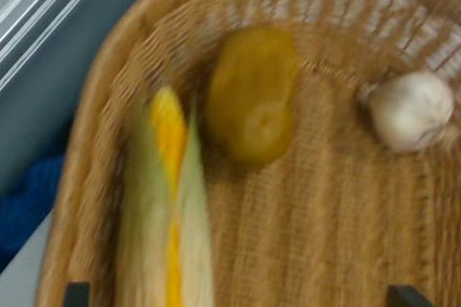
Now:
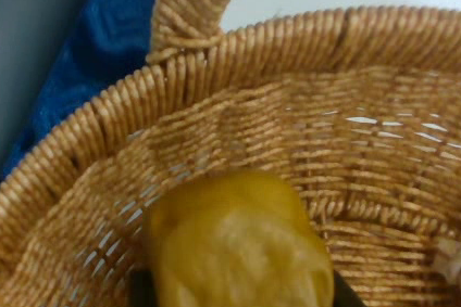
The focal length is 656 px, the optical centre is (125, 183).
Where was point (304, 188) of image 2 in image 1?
[302, 46]
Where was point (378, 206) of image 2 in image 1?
[340, 65]
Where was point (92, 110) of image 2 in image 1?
out of view
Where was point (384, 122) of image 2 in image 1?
[349, 13]
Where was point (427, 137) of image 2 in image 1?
[370, 25]
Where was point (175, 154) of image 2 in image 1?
[238, 5]
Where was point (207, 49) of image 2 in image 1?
out of view
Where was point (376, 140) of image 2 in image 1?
[344, 24]
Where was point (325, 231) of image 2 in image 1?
[309, 74]
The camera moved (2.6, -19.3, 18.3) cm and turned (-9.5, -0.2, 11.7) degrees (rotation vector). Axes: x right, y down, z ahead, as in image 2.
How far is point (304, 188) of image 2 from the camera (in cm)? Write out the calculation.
In image 1: (302, 46)
Lens distortion: small
Corrected for the turn = (302, 46) rotated by (9.5, 0.2, -11.7) degrees = (270, -108)
Shift in y = -108 - 188 = -296 px
Pixels from centre = -108 - 183 = -291 px
Depth = (focal length * move down - pixels from centre * move ahead) / shift = (656 * (-19.3) - (-291) * 18.3) / (-296) = (-12660.8 - (-5325.3)) / (-296) = -7335.5 / (-296) = 24.8 cm
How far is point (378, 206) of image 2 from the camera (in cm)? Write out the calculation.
In image 1: (340, 65)
Lens distortion: small
Corrected for the turn = (340, 65) rotated by (9.5, 0.2, -11.7) degrees = (312, -96)
Shift in y = -96 - 206 = -302 px
Pixels from centre = -96 - 183 = -279 px
Depth = (focal length * move down - pixels from centre * move ahead) / shift = (656 * (-19.3) - (-279) * 18.3) / (-302) = (-12660.8 - (-5105.7)) / (-302) = -7555.1 / (-302) = 25.0 cm
